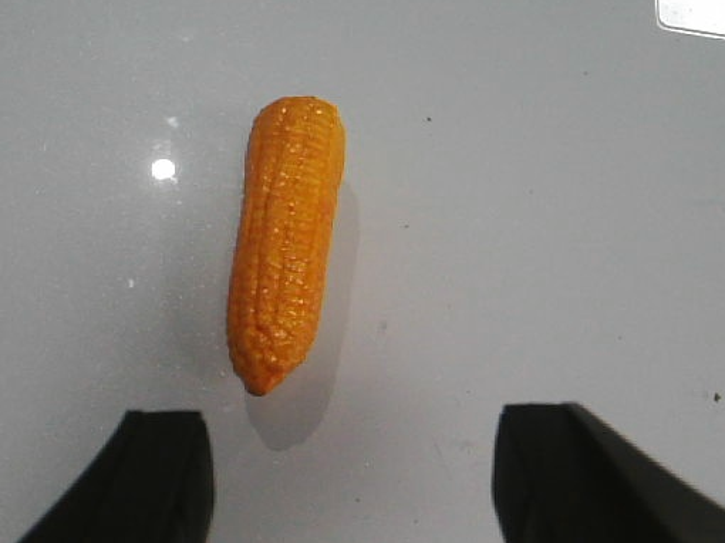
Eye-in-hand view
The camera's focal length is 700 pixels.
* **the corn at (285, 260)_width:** 0.04 meters
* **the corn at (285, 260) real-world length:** 0.13 meters
